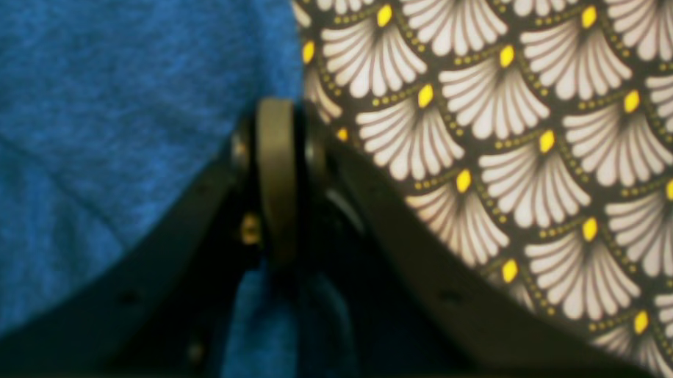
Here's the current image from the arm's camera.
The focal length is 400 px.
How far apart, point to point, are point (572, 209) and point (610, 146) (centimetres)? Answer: 2.1
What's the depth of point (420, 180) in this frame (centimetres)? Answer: 11.6
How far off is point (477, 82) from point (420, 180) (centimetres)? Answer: 3.2
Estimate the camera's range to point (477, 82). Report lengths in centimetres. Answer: 11.7
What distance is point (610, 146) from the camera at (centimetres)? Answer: 12.2
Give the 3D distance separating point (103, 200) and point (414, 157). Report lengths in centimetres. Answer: 8.9
